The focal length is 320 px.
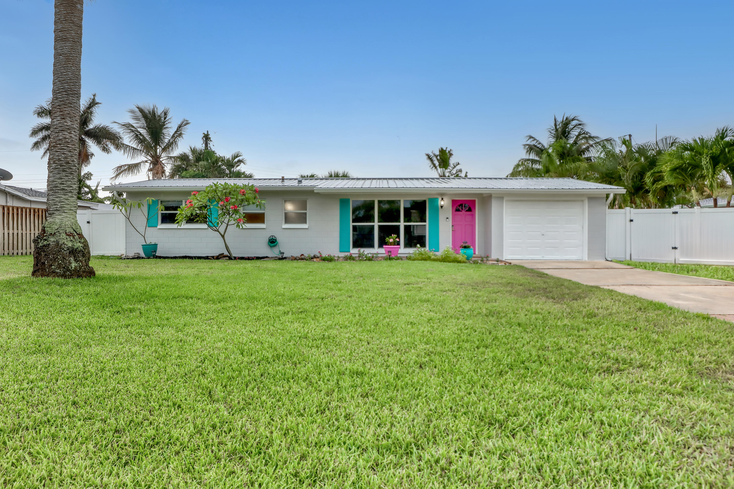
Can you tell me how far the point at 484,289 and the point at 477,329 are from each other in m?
2.21

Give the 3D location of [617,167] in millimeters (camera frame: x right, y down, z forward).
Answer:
(12657, -3910, 16406)

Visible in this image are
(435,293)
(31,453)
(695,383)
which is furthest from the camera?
(435,293)

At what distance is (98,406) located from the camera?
1.82 meters

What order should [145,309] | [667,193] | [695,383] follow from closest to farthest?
1. [695,383]
2. [145,309]
3. [667,193]

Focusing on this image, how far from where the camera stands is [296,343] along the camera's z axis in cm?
283

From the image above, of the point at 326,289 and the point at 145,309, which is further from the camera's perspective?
the point at 326,289

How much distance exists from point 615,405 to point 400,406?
1222mm

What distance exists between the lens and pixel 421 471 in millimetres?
1361

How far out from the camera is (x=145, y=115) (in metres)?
22.6

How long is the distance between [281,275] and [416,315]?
3.74 m

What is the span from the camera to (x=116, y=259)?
34.7ft

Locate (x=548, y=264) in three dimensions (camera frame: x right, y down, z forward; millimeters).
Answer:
(5555, 601, 9922)

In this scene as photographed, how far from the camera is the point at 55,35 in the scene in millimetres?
6148

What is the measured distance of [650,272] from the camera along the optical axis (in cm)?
780

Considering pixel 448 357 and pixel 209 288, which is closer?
pixel 448 357

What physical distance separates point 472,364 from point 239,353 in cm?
181

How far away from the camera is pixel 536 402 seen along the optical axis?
188 cm

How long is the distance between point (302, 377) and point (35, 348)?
7.51 ft

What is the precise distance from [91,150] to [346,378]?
29.1 metres

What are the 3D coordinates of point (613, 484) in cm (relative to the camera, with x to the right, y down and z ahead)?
(98, 96, 130)

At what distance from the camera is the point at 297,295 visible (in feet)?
15.5

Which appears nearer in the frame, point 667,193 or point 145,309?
point 145,309
